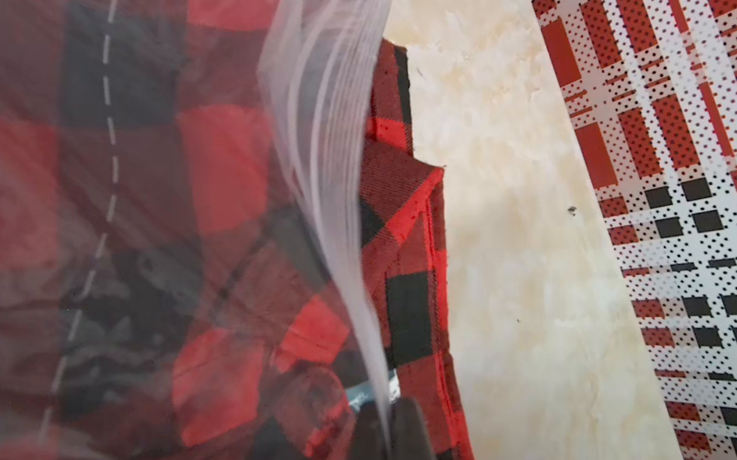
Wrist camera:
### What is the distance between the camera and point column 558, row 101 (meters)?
0.388

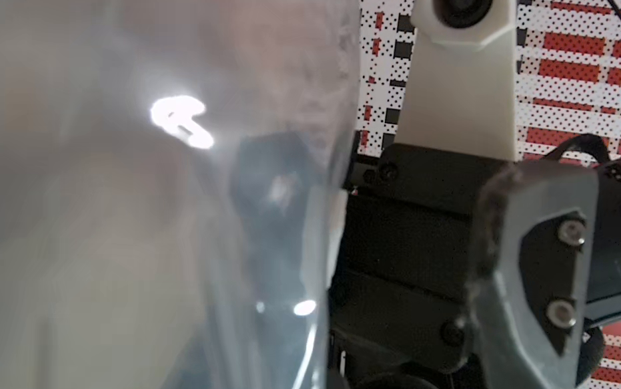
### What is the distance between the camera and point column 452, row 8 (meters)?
0.171

